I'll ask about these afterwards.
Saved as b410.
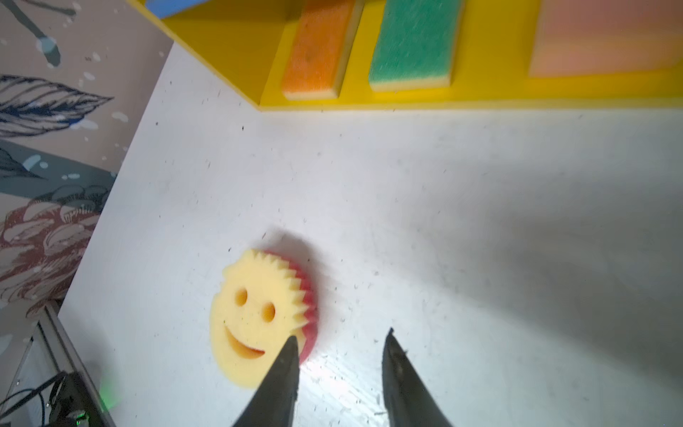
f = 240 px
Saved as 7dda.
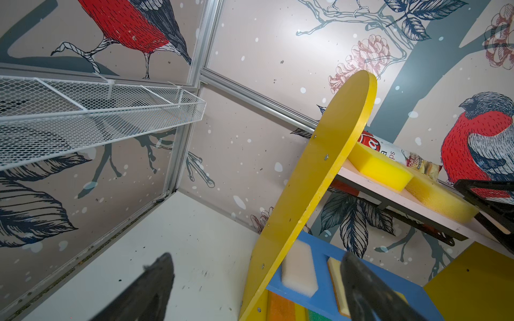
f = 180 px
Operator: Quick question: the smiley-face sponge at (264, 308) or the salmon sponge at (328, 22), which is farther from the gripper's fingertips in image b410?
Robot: the salmon sponge
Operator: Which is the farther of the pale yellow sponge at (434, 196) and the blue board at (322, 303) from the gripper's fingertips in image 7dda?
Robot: the blue board
